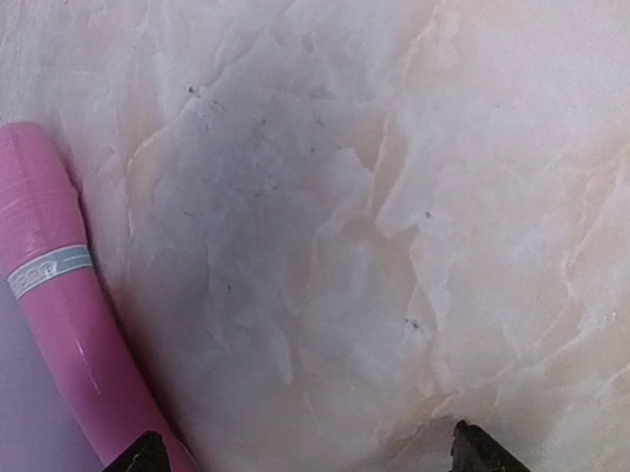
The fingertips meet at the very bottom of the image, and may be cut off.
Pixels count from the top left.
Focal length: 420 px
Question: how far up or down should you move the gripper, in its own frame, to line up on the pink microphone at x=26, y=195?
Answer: Up: 4.6 centimeters

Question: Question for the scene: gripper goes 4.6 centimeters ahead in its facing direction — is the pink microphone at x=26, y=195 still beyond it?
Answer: Yes

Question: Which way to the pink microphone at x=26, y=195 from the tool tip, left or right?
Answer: Left

